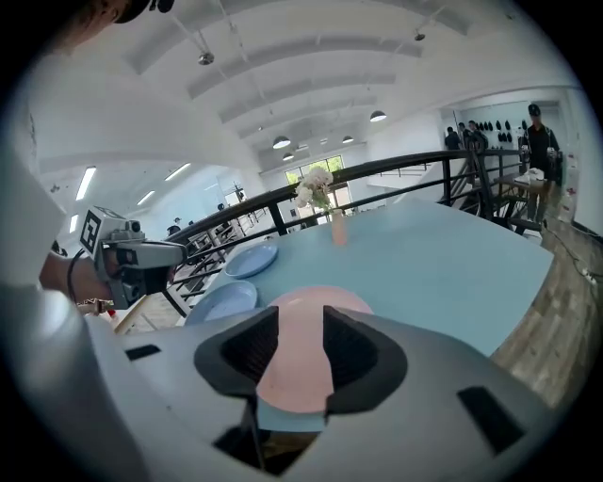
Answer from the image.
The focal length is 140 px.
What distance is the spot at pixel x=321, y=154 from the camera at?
The camera is separated from the spot at pixel x=321, y=154 by 607.5 cm.

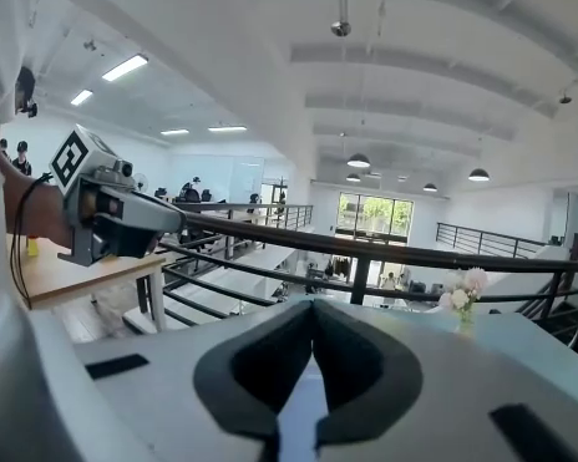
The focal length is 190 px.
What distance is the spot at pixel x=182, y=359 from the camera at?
The camera is separated from the spot at pixel x=182, y=359 by 5.3 cm.

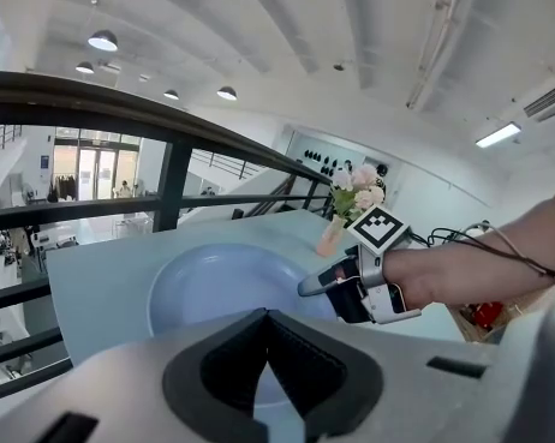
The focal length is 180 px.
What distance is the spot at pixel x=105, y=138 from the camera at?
The camera is separated from the spot at pixel x=105, y=138 by 383.1 cm.

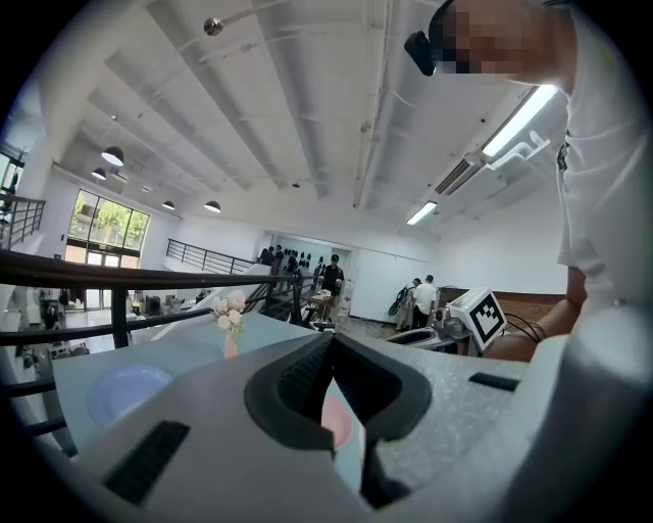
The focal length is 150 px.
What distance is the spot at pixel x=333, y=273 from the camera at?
The camera is separated from the spot at pixel x=333, y=273 by 341.6 cm.

